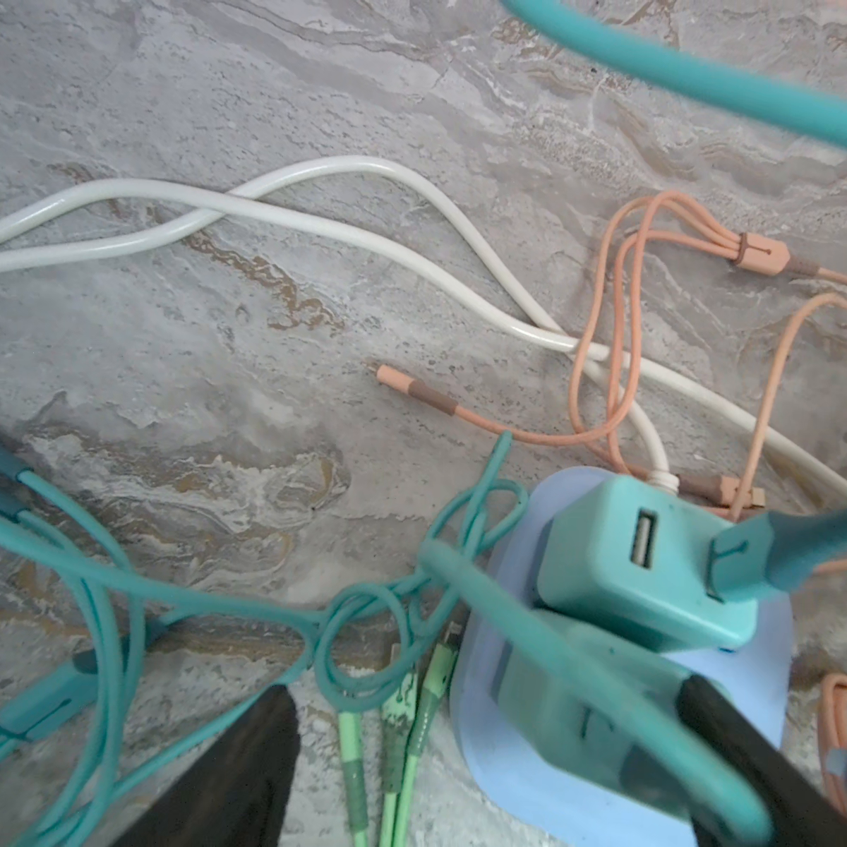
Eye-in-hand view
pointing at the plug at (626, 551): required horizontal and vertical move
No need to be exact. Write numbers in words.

Three centimetres right and two centimetres up

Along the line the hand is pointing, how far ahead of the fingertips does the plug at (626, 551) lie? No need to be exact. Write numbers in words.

Two centimetres

